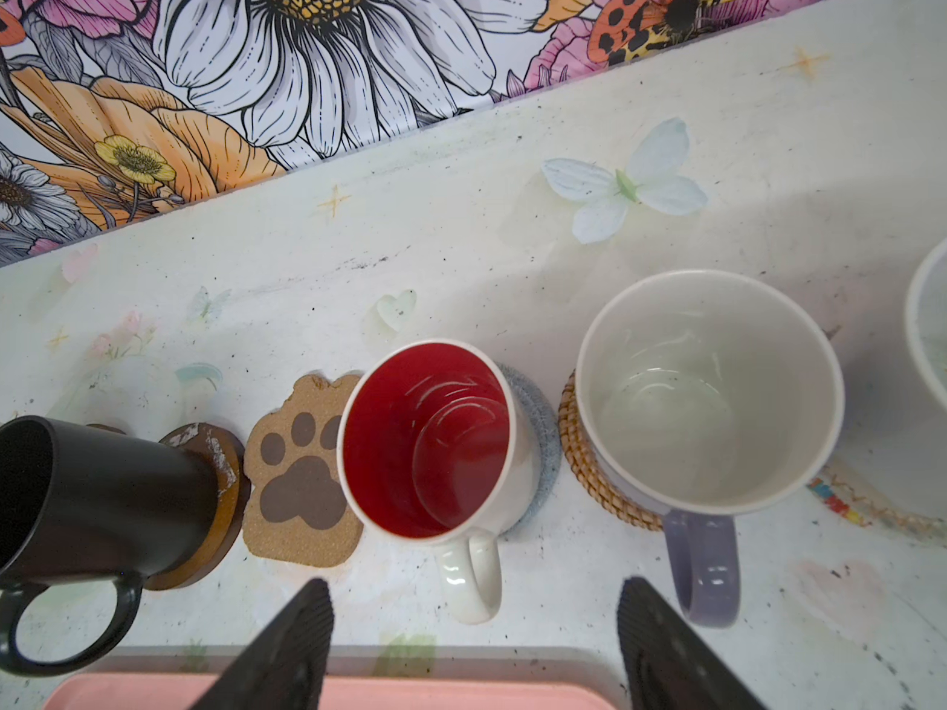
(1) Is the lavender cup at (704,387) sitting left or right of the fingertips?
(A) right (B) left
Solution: A
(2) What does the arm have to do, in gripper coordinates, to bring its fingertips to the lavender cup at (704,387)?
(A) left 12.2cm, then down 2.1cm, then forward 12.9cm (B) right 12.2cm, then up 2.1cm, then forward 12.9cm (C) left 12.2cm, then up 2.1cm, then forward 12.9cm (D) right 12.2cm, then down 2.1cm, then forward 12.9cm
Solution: D
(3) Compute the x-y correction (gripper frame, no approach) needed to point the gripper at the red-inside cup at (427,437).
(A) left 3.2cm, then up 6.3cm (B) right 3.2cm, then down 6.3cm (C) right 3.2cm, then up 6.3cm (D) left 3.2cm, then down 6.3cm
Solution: D
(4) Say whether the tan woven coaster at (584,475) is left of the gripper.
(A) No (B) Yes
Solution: A
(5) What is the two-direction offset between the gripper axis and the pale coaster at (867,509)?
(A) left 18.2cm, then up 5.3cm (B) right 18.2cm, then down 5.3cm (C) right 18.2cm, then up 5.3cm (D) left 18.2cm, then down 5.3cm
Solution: B
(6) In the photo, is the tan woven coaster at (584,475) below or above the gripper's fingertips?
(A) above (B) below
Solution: A
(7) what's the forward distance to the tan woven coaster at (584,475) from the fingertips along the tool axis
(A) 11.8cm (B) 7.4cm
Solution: A
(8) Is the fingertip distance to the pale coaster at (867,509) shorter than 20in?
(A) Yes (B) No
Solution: A
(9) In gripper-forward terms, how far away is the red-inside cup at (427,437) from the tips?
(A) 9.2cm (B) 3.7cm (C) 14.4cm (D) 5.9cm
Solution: C
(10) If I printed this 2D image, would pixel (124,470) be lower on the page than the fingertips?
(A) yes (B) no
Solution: B
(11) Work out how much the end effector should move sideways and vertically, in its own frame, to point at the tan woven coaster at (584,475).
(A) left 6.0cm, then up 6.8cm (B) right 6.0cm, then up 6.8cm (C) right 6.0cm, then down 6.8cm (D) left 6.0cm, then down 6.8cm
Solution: C
